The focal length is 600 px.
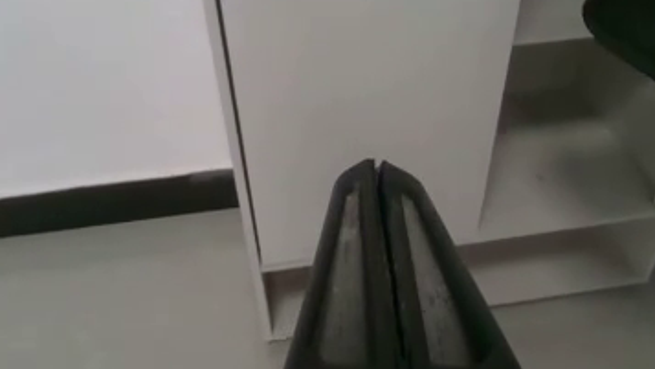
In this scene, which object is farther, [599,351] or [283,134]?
[599,351]

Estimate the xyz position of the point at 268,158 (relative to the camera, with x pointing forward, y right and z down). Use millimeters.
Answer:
(545, -53, -23)

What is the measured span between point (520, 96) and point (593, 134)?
0.365 ft

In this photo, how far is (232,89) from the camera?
1.630ft

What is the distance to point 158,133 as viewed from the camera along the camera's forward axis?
31.41 inches

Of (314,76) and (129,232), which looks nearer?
(314,76)

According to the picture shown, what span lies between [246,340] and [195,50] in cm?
35.7

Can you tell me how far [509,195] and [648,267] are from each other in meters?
0.21

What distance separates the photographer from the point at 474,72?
21.02 inches

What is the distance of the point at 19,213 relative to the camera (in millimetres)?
815

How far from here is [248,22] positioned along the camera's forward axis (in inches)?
18.39

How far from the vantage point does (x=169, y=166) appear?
2.711ft

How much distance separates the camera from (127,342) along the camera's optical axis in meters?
0.73

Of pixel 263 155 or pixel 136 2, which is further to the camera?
pixel 136 2

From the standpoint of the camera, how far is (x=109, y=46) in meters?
0.72

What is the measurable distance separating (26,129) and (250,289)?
13.64 inches

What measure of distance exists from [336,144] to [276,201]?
82mm

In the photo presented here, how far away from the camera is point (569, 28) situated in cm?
58.8

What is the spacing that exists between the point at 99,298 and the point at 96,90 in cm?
26.3

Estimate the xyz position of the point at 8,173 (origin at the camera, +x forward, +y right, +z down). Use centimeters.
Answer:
(79.1, -41.9, -1.5)

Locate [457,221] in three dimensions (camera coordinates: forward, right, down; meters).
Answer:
(0.640, 0.137, 0.039)
